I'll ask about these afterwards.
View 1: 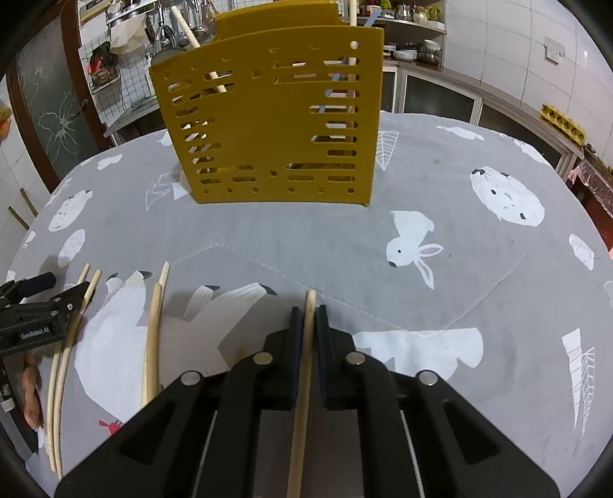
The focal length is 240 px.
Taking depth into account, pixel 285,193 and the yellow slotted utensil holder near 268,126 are 5.5 centimeters apart.
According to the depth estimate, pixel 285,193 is 17.8 centimeters from the camera.
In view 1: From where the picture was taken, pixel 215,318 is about 12.6 centimeters away.
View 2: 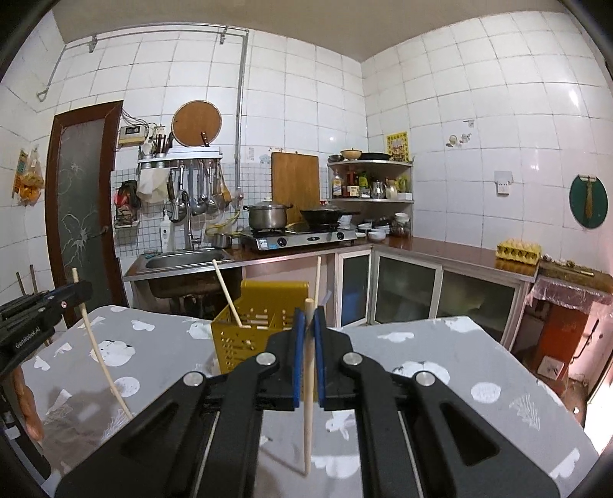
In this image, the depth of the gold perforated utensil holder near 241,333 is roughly 28.9 centimeters.
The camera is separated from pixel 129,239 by 128.6 centimeters.
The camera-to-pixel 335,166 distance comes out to 199.1 centimeters.
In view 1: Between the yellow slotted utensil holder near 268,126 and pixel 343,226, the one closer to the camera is the yellow slotted utensil holder near 268,126.
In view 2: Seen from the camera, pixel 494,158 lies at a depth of 119.3 centimeters.
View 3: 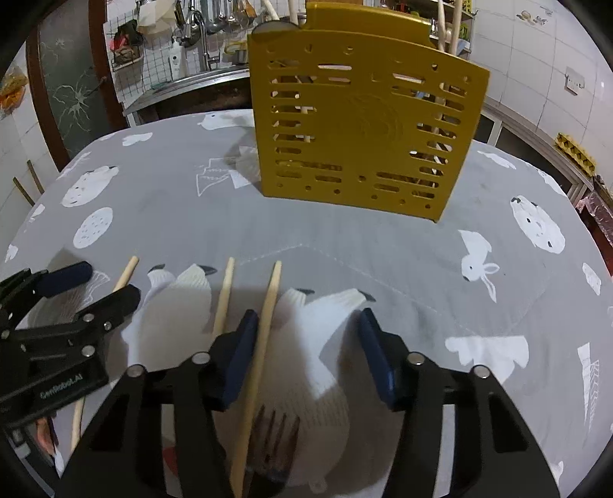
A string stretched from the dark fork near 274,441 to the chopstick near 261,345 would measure 5.1 centimeters.
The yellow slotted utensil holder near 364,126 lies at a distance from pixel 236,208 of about 11.3 centimeters.
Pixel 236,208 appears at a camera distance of 18.0 centimeters.
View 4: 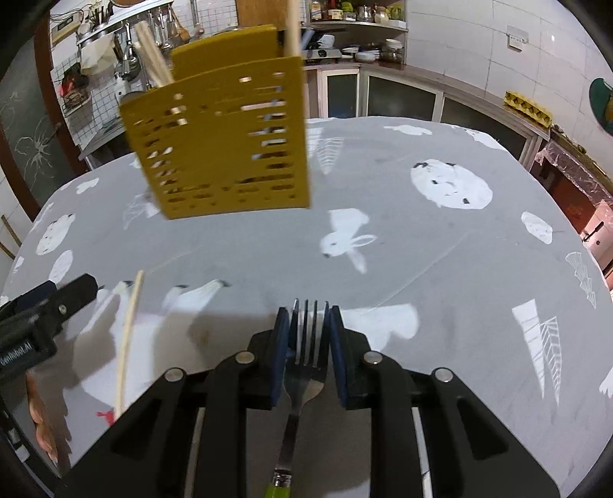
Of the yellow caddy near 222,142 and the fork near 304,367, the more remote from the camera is the yellow caddy.
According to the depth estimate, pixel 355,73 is 110.0 centimeters from the camera.
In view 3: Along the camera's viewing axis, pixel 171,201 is 18.8 centimeters out.
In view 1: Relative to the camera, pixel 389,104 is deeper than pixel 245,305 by 106.0 centimeters.
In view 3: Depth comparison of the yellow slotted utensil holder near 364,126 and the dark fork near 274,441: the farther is the yellow slotted utensil holder.
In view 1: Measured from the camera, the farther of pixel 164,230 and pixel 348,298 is pixel 164,230.
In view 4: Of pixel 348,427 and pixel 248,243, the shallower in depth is pixel 348,427.
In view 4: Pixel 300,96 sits 13.7 centimeters from the camera.
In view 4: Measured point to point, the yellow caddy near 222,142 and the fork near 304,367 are 16.4 centimeters apart.
